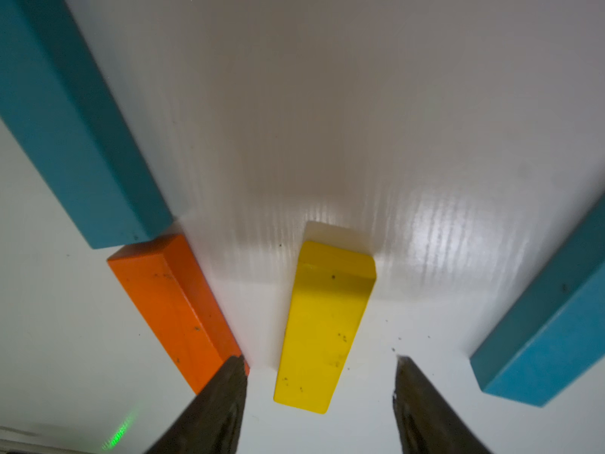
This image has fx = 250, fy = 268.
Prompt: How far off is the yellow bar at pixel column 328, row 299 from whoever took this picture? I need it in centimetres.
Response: Along the camera's viewing axis, the yellow bar at pixel column 328, row 299 is 9.8 cm out.

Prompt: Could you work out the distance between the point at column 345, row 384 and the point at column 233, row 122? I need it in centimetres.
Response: The actual distance between the point at column 345, row 384 and the point at column 233, row 122 is close to 14.0 cm.

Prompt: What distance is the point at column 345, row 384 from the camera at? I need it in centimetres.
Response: The camera sees the point at column 345, row 384 at a depth of 14.5 cm.

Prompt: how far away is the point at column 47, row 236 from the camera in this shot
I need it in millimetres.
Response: The distance from the camera to the point at column 47, row 236 is 128 mm.

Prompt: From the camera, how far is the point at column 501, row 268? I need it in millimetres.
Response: Seen from the camera, the point at column 501, row 268 lies at a depth of 95 mm.

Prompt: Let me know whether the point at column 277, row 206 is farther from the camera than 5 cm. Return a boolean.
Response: true

